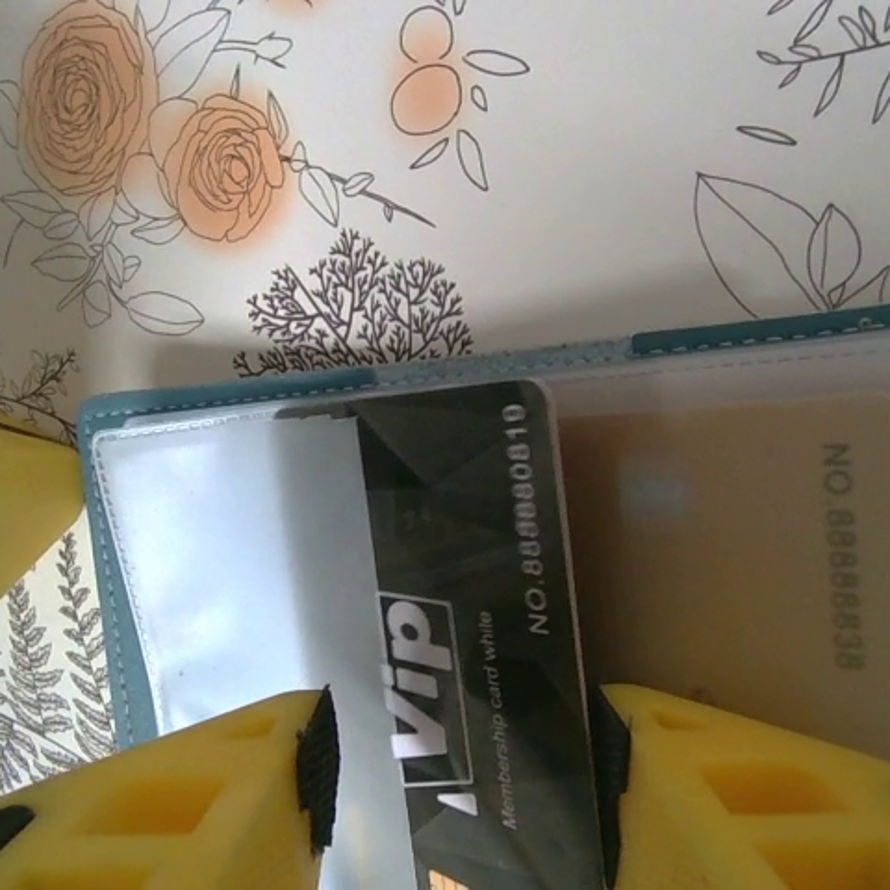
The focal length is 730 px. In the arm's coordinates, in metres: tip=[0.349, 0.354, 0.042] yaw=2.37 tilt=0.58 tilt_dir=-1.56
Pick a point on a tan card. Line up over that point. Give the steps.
Tan card: pixel (742, 533)
Spot straight below the gripper: (464, 719)
Offset right in the image ≈ 0.033 m
Offset up in the image ≈ 0.025 m
Image right, in the arm's axes = (cos(yaw), sin(yaw)) = (cos(2.37), sin(2.37)) = (-0.717, 0.697)
Image up, in the arm's axes = (-sin(yaw), cos(yaw)) = (-0.697, -0.717)
Move = offset right × image right + offset up × image up = 0.033 × (-0.717, 0.697) + 0.025 × (-0.697, -0.717) = (-0.041, 0.005) m
New position = tip + move = (0.349, 0.354) + (-0.041, 0.005) = (0.308, 0.359) m
Distance to move = √((-0.041)² + 0.005²) = 0.041 m
Already lined up (within 0.02 m)? 0.041 ≥ 0.02, so no
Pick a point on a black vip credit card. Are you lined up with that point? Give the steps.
Black vip credit card: pixel (483, 685)
Spot straight below the gripper: (464, 719)
Offset right in the image ≈ 0.004 m
Offset up in the image ≈ 0.005 m
Image right, in the arm's axes = (cos(yaw), sin(yaw)) = (cos(2.37), sin(2.37)) = (-0.717, 0.697)
Image up, in the arm's axes = (-sin(yaw), cos(yaw)) = (-0.697, -0.717)
Move = offset right × image right + offset up × image up = 0.004 × (-0.717, 0.697) + 0.005 × (-0.697, -0.717) = (-0.006, -0.001) m
New position = tip + move = (0.349, 0.354) + (-0.006, -0.001) = (0.343, 0.353) m
Distance to move = √((-0.006)² + (-0.001)²) = 0.006 m
Lined up (within 0.02 m)? 0.006 < 0.02, so yes
